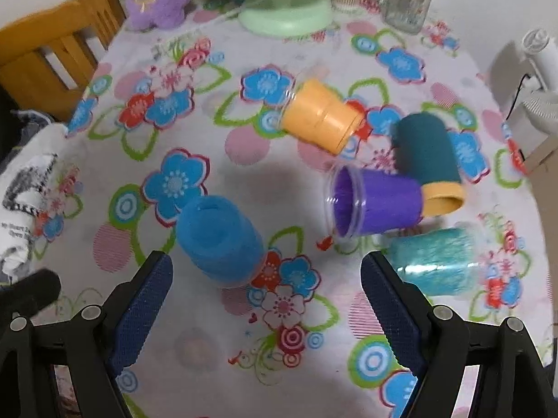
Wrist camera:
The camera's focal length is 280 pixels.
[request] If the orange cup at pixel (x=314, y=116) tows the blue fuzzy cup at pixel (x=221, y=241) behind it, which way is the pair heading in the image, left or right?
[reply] right
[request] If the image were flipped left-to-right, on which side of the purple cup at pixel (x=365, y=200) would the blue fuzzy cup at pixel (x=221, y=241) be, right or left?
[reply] right
